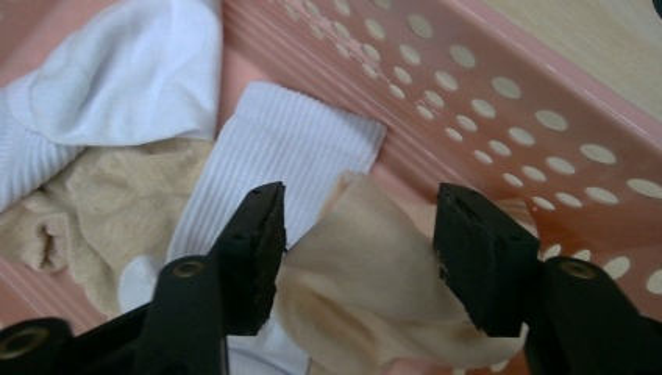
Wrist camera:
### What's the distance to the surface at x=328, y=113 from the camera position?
155 mm

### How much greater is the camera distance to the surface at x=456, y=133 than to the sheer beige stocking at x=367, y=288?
33 mm

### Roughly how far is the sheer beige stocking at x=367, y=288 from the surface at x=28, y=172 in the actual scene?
162 mm

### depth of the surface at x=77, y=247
149 mm

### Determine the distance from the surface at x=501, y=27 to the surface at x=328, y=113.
85 mm

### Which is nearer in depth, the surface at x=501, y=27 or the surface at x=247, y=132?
The surface at x=501, y=27

